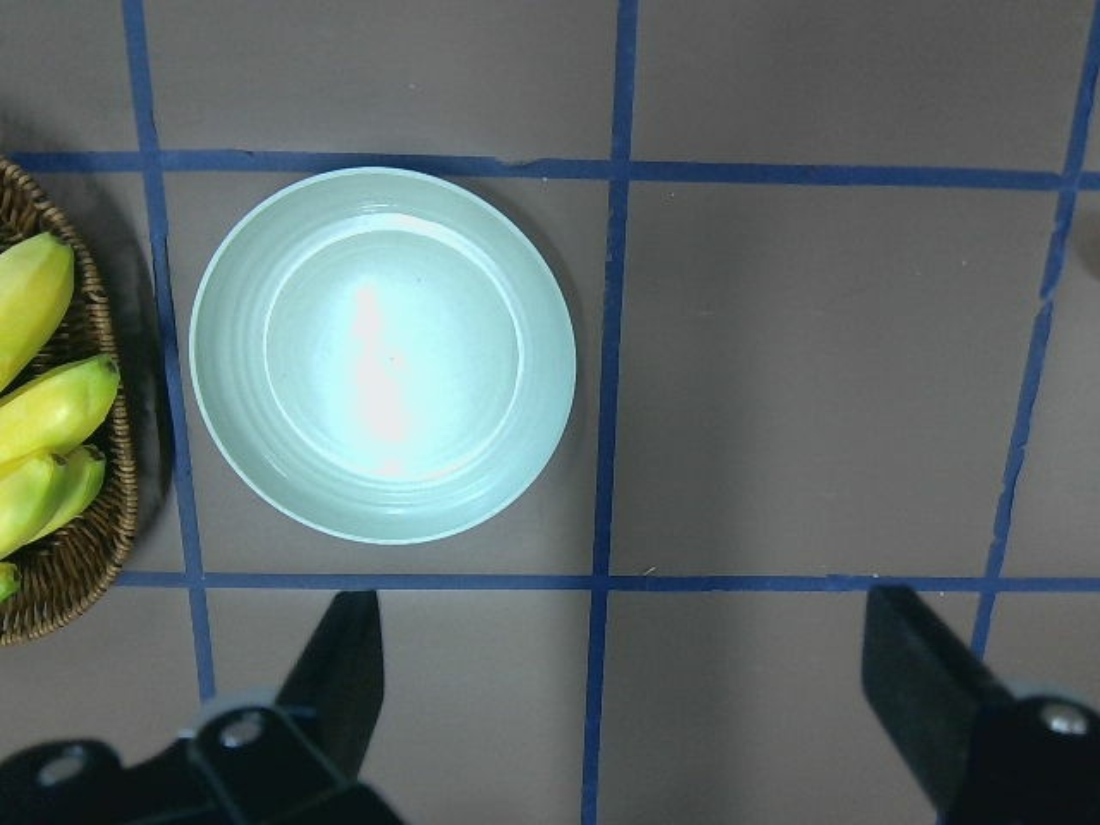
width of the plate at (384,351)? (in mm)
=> 196 mm
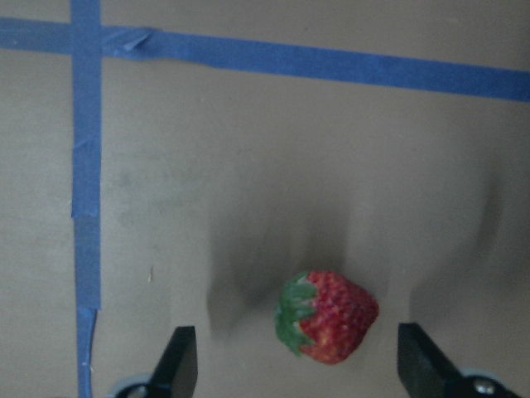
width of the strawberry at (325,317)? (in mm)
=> 32 mm
